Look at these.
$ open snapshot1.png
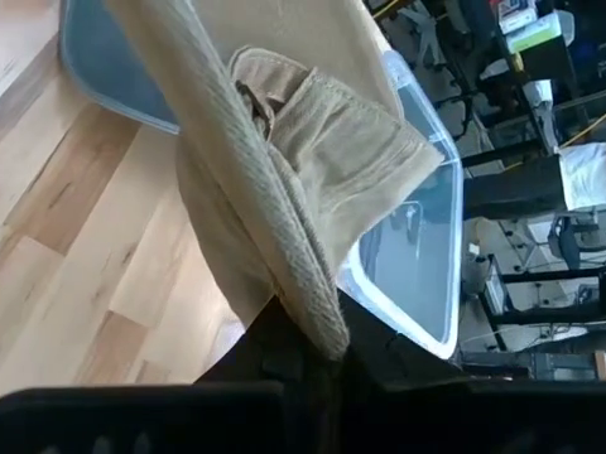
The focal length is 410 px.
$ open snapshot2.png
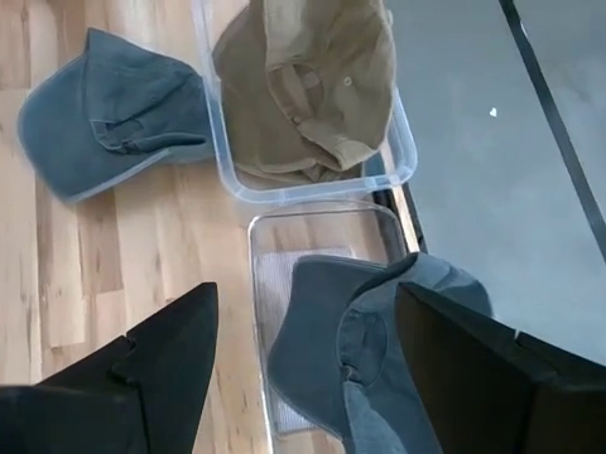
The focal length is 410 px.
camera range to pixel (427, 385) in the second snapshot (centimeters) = 9.1
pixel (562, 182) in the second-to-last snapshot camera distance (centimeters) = 235.6
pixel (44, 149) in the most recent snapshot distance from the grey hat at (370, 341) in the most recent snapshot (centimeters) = 42.8
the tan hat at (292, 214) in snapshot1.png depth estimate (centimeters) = 9.7
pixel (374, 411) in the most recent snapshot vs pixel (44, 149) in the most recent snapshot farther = pixel (44, 149) in the most recent snapshot
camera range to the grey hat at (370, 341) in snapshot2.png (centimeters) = 41.8
